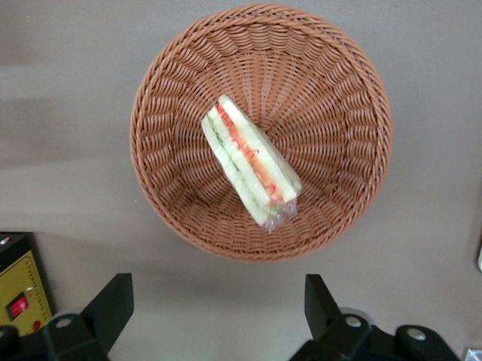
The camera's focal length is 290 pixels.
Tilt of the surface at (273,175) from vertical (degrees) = 48
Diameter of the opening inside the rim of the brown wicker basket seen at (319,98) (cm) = 27.2
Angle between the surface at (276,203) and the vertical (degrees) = 70
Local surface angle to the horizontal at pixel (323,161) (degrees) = 5
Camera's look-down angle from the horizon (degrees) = 70
